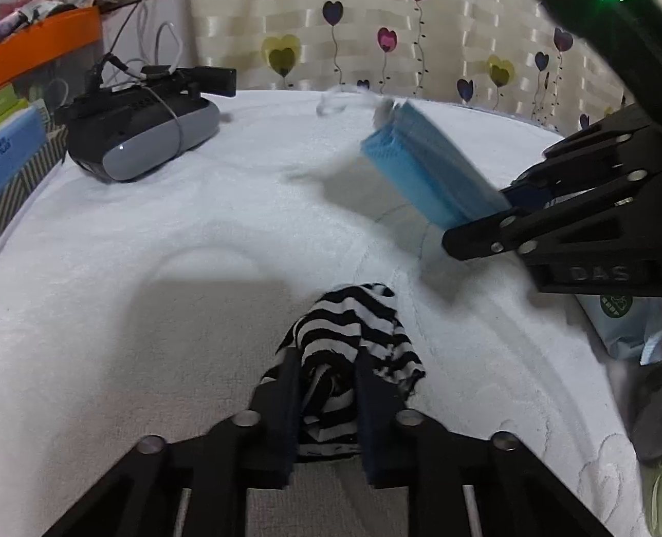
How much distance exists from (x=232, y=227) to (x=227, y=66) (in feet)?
1.14

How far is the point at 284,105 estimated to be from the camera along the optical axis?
0.33 m

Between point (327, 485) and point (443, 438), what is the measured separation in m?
0.06

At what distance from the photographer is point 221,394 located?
11.8 cm

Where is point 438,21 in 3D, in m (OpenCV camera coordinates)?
(0.204, -0.465, 0.435)

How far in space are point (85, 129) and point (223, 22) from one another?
284 millimetres

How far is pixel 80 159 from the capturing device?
0.644 feet

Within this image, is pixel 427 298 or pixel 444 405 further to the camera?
pixel 427 298

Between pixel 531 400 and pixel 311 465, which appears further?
pixel 531 400

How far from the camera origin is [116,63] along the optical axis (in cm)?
17.9

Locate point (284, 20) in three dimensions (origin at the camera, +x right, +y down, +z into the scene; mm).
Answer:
(-70, -391, 380)

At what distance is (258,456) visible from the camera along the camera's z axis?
0.07 m

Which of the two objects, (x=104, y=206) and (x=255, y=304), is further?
(x=104, y=206)

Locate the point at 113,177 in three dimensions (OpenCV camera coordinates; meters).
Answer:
(-0.171, -0.073, 0.199)

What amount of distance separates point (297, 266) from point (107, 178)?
195 mm

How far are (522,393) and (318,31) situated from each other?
53.8cm

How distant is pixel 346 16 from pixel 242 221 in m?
0.45

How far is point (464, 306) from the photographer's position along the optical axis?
0.518 feet

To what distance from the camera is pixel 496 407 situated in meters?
0.12

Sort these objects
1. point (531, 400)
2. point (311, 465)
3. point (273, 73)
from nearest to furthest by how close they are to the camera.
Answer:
point (311, 465)
point (531, 400)
point (273, 73)

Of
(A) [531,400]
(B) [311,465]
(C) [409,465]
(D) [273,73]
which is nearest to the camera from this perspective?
(C) [409,465]

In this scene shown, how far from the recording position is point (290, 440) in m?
0.07

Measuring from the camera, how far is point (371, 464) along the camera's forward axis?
6.5 centimetres
